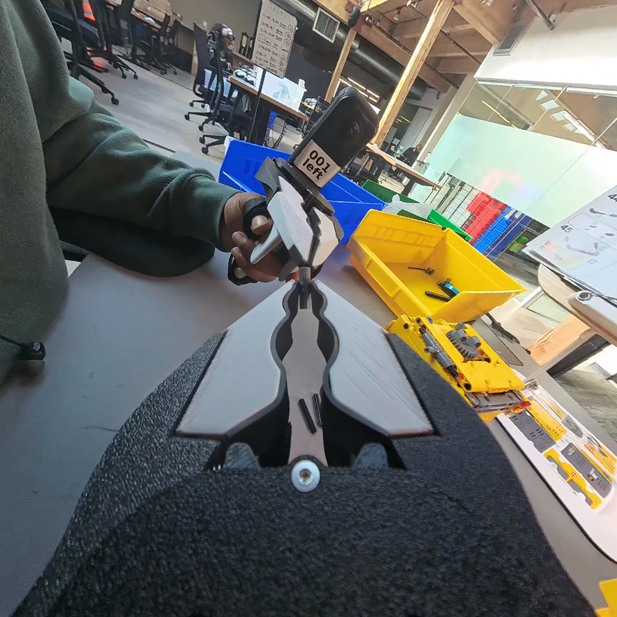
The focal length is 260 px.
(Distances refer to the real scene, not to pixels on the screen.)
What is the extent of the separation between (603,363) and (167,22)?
25.961 ft

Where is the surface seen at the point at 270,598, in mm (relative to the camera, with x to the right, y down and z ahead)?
(-6, 42, 38)

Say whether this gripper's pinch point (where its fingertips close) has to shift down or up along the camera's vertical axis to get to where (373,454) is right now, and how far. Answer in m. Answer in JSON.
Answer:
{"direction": "down", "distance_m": 0.047}

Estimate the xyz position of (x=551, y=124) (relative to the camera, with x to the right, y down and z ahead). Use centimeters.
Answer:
(352.4, -266.2, 375.2)

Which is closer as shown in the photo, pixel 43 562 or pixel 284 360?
pixel 43 562

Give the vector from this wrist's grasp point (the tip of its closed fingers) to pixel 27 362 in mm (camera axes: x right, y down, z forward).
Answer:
(-192, 51, 24)

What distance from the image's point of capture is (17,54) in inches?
6.76

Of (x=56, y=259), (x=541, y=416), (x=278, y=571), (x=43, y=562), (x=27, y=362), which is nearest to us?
(x=278, y=571)

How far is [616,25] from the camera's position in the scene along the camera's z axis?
3.056 meters

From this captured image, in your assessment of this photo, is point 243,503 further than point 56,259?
No

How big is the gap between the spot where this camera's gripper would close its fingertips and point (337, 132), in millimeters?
166

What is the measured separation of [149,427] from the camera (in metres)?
0.064

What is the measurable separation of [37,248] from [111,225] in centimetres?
10.2

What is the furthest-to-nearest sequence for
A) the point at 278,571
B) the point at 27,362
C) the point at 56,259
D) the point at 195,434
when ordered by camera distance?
the point at 56,259 > the point at 27,362 > the point at 195,434 > the point at 278,571

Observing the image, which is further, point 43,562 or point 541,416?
point 541,416

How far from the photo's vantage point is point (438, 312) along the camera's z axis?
0.360m

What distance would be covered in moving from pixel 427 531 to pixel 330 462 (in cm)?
18.5

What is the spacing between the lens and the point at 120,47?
4.364 meters

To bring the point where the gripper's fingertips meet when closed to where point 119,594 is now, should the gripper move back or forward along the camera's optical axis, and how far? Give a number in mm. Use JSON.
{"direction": "back", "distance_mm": 115}

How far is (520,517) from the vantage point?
4.9 cm

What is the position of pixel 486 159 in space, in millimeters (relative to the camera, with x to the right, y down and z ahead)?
(3061, -2568, 4463)

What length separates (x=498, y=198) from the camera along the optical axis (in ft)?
13.792

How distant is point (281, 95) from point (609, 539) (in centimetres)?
298.2

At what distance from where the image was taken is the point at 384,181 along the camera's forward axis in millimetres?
4654

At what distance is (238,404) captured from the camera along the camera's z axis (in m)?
0.070

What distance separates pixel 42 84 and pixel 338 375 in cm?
34.3

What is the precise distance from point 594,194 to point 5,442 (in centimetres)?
489.5
